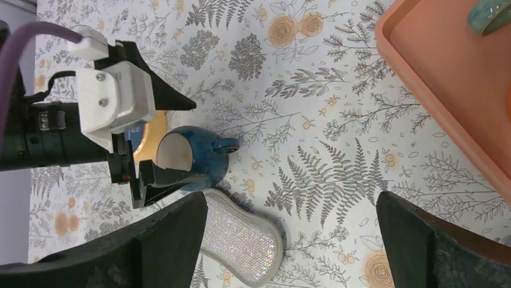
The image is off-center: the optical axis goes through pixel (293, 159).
<question>Please report the offset of the blue mug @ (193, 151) from the fingertips as a signed x, y, z triple in cm along the camera axes x right, y down, z forward.</question>
<answer>(-12.0, -2.8, 24.6)</answer>
